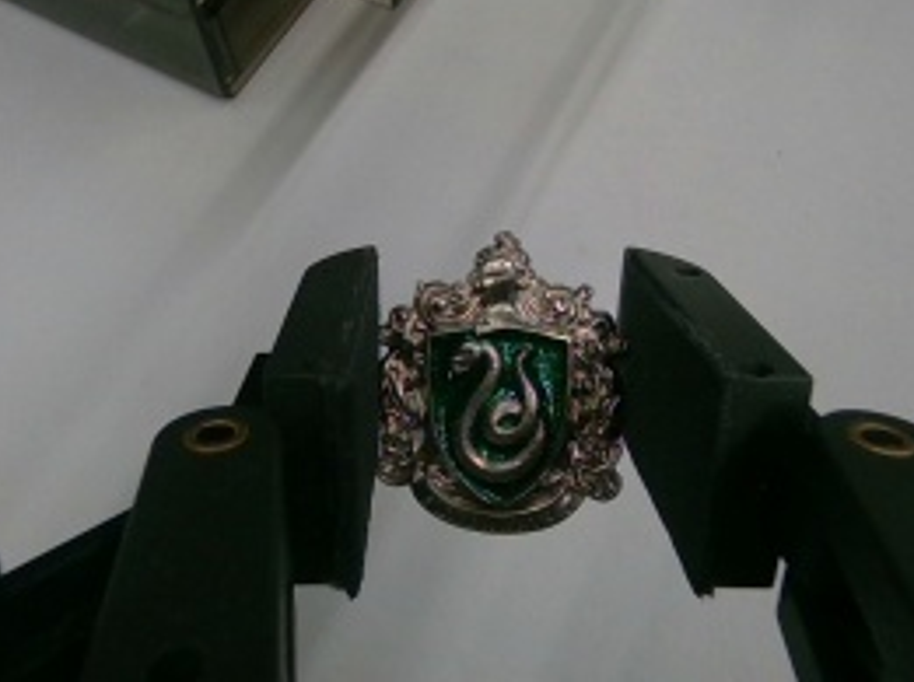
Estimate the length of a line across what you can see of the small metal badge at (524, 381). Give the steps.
Real size ≈ 2.7 cm
Edge pixels: (383, 381), (611, 381)
Size in the image = 611 - 383 = 228 px
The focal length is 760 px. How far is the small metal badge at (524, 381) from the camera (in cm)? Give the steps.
Depth = focal length · real size / size in the image = 760 · 2.7 / 228 = 9.0 cm
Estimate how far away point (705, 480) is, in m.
0.076
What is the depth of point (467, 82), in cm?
25.0
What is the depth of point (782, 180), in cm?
23.5
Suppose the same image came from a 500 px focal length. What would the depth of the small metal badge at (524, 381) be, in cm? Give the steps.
Depth = focal length · real size / size in the image = 500 · 2.7 / 228 = 5.9 cm
